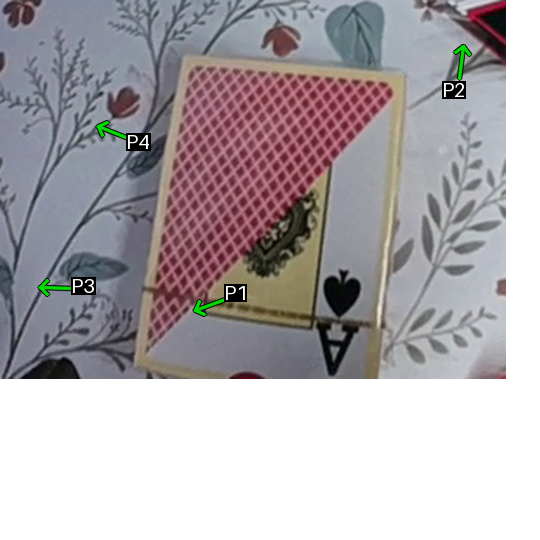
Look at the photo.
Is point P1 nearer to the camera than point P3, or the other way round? point P1
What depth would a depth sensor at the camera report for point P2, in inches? 6.9
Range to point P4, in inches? 7.5
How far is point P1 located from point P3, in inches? 2.4
